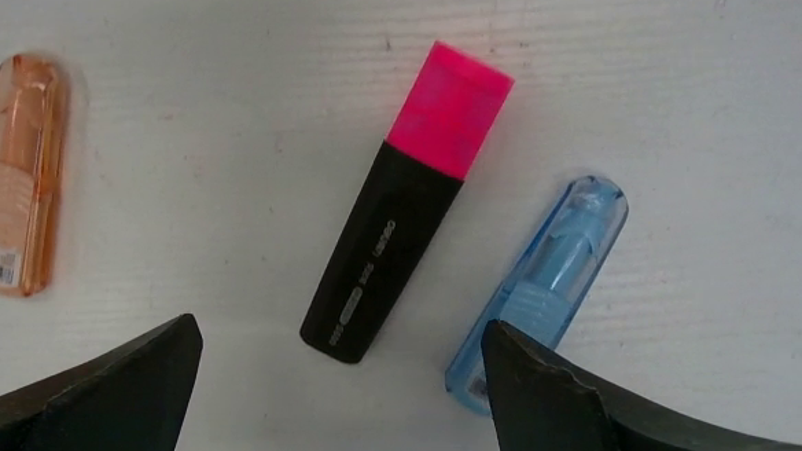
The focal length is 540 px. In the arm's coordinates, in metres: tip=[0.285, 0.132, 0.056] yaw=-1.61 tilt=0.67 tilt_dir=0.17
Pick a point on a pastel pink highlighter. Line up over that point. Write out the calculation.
Pastel pink highlighter: at (455, 99)
Where the gripper would land: (357, 305)
Gap right in the picture ≈ 0.029 m
Gap up in the picture ≈ 0.064 m
Picture right, in the arm's axes = (cos(yaw), sin(yaw)) = (cos(-1.61), sin(-1.61)) = (-0.039, -0.999)
Picture up, in the arm's axes = (-sin(yaw), cos(yaw)) = (0.999, -0.039)
Move = gap right × picture right + gap up × picture up = 0.029 × (-0.039, -0.999) + 0.064 × (0.999, -0.039) = (0.063, -0.031) m
Target = tip + move = (0.285, 0.132) + (0.063, -0.031) = (0.348, 0.101) m
Length of the move = √(0.063² + (-0.031)²) = 0.070 m
Already lined up (within 0.02 m)? 0.070 ≥ 0.02, so no
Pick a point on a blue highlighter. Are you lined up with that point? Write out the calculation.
Blue highlighter: at (541, 296)
Where the gripper would land: (357, 305)
Gap right in the picture ≈ 0.058 m
Gap up in the picture ≈ 0.006 m
Picture right, in the arm's axes = (cos(yaw), sin(yaw)) = (cos(-1.61), sin(-1.61)) = (-0.039, -0.999)
Picture up, in the arm's axes = (-sin(yaw), cos(yaw)) = (0.999, -0.039)
Move = gap right × picture right + gap up × picture up = 0.058 × (-0.039, -0.999) + 0.006 × (0.999, -0.039) = (0.004, -0.058) m
Target = tip + move = (0.285, 0.132) + (0.004, -0.058) = (0.289, 0.074) m
Length of the move = √(0.004² + (-0.058)²) = 0.058 m
Lined up (within 0.02 m)? 0.058 ≥ 0.02, so no
